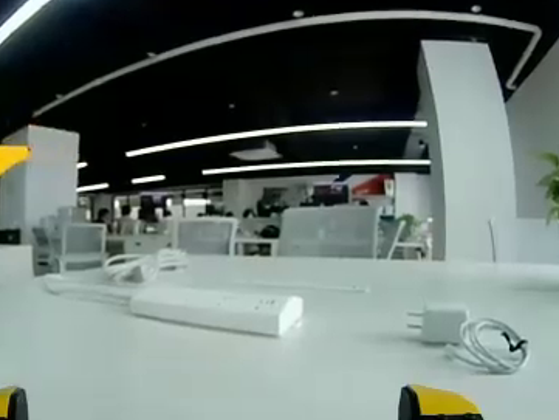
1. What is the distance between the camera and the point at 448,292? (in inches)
Estimated at 22.1 in.
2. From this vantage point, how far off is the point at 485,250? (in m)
About 2.369 m from the camera.
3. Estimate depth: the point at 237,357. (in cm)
The depth is 26.6 cm.
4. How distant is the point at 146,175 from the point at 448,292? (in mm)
~5147 mm
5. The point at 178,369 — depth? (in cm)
22.9 cm from the camera.
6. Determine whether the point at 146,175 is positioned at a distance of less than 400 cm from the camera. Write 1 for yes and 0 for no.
0
